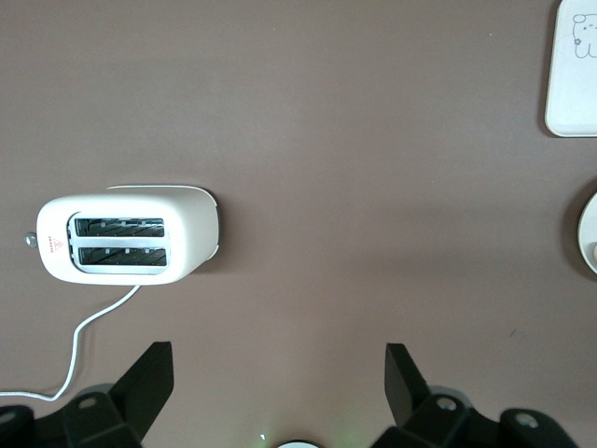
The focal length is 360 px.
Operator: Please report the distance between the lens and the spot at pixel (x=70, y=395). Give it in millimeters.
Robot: The spot at pixel (x=70, y=395) lies at roughly 739 millimeters from the camera.
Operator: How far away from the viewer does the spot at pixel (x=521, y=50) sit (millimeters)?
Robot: The distance between the lens and the spot at pixel (x=521, y=50) is 573 millimeters.
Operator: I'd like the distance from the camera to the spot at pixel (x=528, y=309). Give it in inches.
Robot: From where the picture was taken, the spot at pixel (x=528, y=309) is about 25.5 inches away.
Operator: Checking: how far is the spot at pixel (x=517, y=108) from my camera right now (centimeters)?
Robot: The distance from the camera to the spot at pixel (x=517, y=108) is 58.9 centimeters.
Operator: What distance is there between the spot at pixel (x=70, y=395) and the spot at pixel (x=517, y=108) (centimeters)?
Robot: The spot at pixel (x=70, y=395) and the spot at pixel (x=517, y=108) sit about 100.3 centimeters from each other.
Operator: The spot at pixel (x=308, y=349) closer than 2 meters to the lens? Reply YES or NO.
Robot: YES
